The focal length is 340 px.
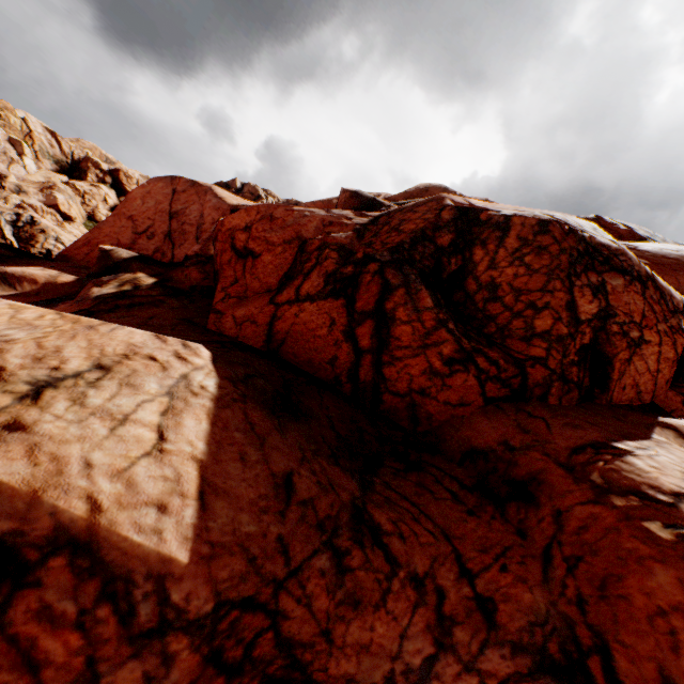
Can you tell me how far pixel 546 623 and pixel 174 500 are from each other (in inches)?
265

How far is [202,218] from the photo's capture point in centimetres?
2644

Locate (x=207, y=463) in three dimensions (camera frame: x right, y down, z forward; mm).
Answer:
(-2131, 1927, 5434)

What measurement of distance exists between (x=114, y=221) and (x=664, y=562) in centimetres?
3698

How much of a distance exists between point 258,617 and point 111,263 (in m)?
17.8

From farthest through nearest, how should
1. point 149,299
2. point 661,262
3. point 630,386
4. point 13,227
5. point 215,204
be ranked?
1. point 13,227
2. point 215,204
3. point 661,262
4. point 149,299
5. point 630,386

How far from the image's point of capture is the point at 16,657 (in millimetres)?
3648

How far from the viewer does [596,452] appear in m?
7.81

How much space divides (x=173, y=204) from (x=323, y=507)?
3068 cm

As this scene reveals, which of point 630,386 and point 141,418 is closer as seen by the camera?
point 141,418

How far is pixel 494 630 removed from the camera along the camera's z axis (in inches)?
244

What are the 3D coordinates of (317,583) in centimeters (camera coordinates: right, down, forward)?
(-39, 393, 558)

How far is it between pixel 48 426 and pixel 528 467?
929cm

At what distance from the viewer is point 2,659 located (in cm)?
361

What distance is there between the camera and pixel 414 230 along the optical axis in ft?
37.8

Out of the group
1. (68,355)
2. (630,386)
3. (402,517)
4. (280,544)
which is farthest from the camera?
(630,386)

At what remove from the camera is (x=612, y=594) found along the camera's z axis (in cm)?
591

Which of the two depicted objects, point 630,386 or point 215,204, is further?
point 215,204

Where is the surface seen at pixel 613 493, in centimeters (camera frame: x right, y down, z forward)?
(545, 303, 686)

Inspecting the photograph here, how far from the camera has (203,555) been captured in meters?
4.57

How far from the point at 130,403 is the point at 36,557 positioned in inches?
83.3

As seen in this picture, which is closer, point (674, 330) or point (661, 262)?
point (674, 330)

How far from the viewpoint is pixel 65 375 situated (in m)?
5.35
